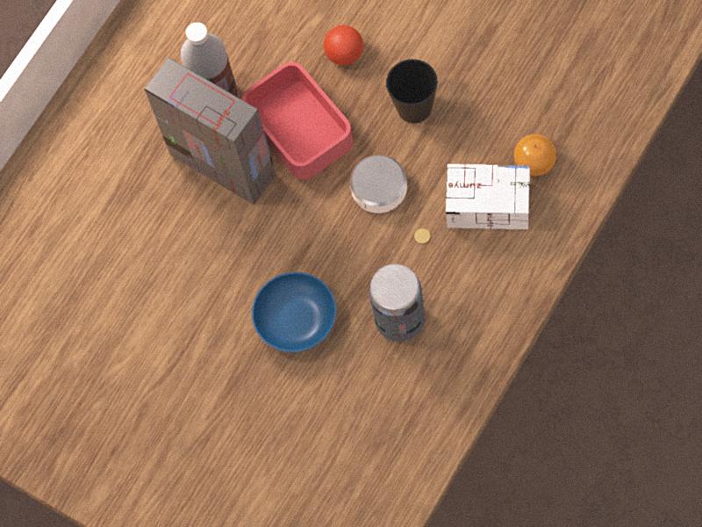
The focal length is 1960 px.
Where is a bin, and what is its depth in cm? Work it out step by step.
Pixel: (299, 120)
Opposite edges: (264, 78), (332, 163)
Span in pixels = sqrt((332 - 264)^2 + (163 - 78)^2) = 109 px
Real span: about 17.1 cm
Distance from the camera = focal length * real span / span in pixels = 1960 * 17.1 / 109 = 307.5 cm
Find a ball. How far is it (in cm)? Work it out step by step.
Pixel: (343, 45)
Opposite edges: (329, 31), (357, 59)
Span in pixels = sqrt((357 - 329)^2 + (59 - 31)^2) = 40 px
Real span: about 6.1 cm
Distance from the camera = focal length * real span / span in pixels = 1960 * 6.1 / 40 = 298.9 cm
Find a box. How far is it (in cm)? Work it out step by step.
Pixel: (487, 197)
Opposite edges: (447, 195), (528, 197)
Span in pixels = sqrt((528 - 447)^2 + (197 - 195)^2) = 81 px
Real span: about 12.1 cm
Distance from the camera = focal length * real span / span in pixels = 1960 * 12.1 / 81 = 292.8 cm
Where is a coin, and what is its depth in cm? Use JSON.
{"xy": [422, 235], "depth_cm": 294.5}
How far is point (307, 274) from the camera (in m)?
2.90
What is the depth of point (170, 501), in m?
2.83
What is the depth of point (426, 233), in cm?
294.6
